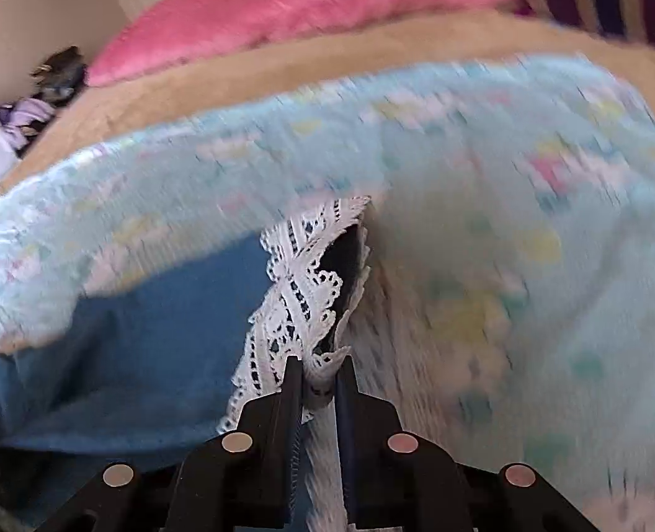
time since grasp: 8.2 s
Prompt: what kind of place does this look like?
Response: it looks like a bedroom, with the camera looking over a bed.

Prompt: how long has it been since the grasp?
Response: 8.2 seconds

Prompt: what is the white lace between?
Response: the edge of the white lace is between the two black gripper jaws.

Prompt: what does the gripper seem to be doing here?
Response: it seems to be picking up or folding a blue piece of clothing by its trim.

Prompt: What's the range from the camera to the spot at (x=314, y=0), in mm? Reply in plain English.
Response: Measured from the camera, the spot at (x=314, y=0) is 672 mm away.

